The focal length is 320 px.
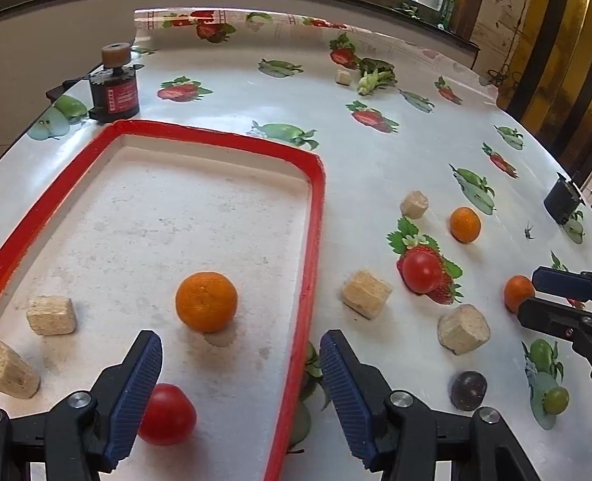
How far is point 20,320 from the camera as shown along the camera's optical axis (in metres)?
0.15

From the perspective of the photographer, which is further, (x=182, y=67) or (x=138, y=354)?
(x=182, y=67)

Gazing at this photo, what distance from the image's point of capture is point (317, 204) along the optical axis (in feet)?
0.81

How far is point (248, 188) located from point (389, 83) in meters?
0.47

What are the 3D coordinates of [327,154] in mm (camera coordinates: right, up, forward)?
(37, 94, 341)

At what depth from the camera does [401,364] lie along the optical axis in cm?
20.0

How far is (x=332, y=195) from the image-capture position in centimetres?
29.5

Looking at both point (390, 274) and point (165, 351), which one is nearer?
point (165, 351)

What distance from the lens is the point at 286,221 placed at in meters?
0.26

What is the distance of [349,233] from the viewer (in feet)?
0.88

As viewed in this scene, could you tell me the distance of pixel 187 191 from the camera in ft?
0.84

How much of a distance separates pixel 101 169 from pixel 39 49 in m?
1.50

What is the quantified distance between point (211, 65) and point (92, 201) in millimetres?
358

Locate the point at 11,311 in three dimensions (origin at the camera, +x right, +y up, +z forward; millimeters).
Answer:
(-190, -48, 150)

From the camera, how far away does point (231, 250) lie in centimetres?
22.7

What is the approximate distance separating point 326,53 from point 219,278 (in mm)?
580

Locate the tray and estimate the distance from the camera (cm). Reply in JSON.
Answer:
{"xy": [310, 245], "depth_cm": 22.6}
